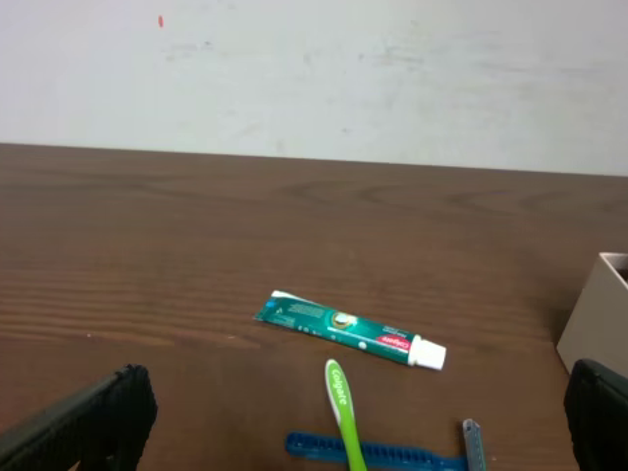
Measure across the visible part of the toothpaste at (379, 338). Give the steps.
Physical span ≈ 14.0 cm
Edge pixels: (266, 304), (443, 358)
Apparent span = √((443 - 266)² + (358 - 304)²) = 185 px
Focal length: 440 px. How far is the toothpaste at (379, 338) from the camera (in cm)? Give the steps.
Depth = focal length × physical span / apparent span = 440 × 14.0 / 185 = 33.3 cm
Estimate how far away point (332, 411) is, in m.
0.277
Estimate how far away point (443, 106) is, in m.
0.578
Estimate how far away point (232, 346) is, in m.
0.315
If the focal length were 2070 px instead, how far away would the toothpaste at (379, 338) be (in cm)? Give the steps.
Depth = focal length × physical span / apparent span = 2070 × 14.0 / 185 = 156.6 cm
